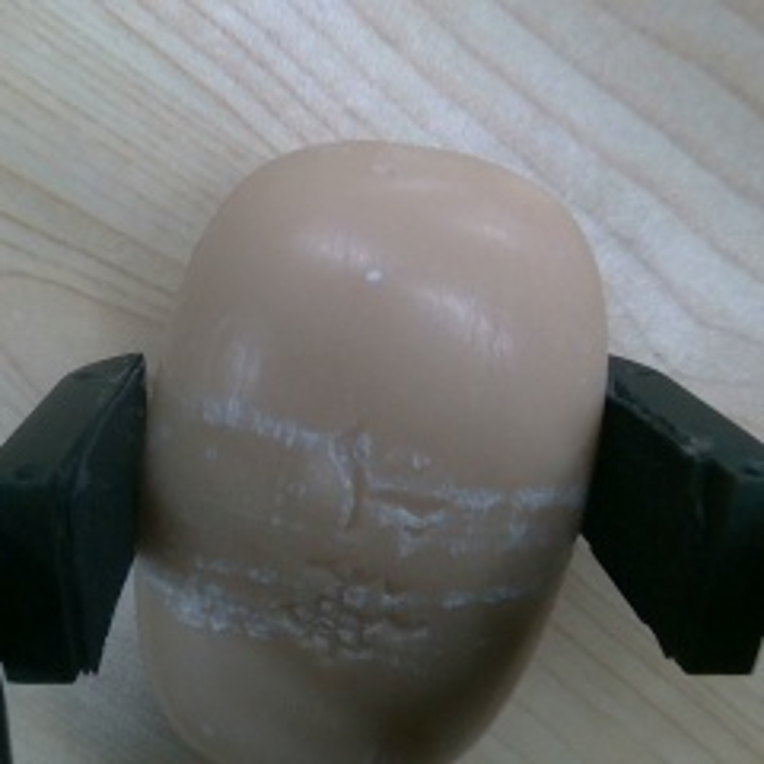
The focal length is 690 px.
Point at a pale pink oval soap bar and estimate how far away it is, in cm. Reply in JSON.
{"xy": [377, 402], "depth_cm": 7.4}
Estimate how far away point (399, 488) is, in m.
0.07
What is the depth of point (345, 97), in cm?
10.4
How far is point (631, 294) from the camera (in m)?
0.11
